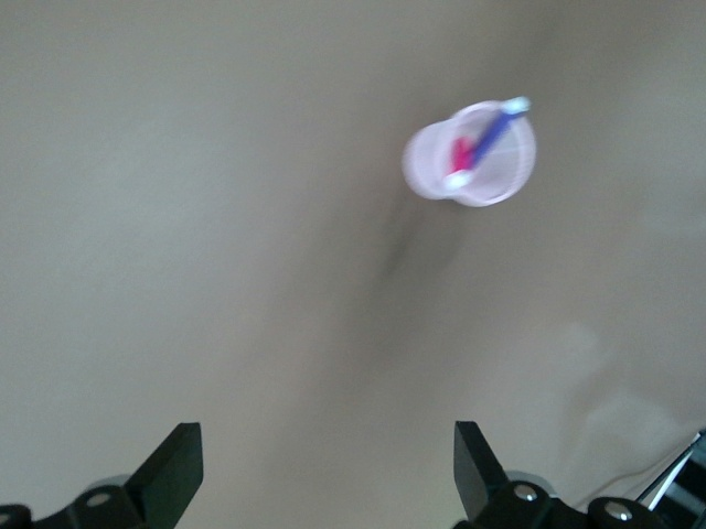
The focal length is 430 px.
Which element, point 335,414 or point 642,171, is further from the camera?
point 642,171

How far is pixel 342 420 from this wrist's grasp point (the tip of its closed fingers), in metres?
0.35

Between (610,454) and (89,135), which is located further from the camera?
(610,454)

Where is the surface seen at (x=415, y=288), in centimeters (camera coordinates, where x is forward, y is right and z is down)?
(48.5, 6.7, 2.1)

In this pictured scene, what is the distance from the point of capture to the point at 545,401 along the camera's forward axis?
0.56 metres

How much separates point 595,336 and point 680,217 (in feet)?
0.63

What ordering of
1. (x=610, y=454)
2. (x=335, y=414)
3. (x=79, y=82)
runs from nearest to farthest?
(x=79, y=82), (x=335, y=414), (x=610, y=454)

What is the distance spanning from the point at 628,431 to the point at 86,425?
2.261 feet

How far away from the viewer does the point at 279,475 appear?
0.48 meters

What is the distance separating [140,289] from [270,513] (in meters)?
0.29

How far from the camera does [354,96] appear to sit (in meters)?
0.43

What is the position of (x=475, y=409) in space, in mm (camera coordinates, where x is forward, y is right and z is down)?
(535, 150, 176)

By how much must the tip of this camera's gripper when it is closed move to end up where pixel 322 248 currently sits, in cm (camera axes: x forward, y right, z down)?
(28.6, -2.5, -8.4)

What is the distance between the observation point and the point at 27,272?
0.39m

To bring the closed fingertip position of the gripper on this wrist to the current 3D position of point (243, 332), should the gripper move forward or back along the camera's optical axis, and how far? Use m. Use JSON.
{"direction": "forward", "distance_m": 0.282}

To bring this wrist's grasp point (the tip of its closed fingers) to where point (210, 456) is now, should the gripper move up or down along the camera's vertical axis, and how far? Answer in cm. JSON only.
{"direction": "down", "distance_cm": 14.2}

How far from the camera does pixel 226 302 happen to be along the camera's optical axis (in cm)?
43.6

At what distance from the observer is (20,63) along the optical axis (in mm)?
359

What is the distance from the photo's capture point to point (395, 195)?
0.46 m

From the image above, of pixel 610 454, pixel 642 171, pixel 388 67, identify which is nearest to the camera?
pixel 388 67

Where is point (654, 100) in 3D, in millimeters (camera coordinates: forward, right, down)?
(516, 363, -205)

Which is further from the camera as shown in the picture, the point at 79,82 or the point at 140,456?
the point at 140,456

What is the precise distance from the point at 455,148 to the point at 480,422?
348 mm

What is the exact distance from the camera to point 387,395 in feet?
1.64

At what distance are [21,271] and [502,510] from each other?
1.474 ft

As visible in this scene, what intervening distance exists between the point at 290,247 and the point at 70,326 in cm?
22.3

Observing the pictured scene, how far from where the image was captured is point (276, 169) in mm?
425
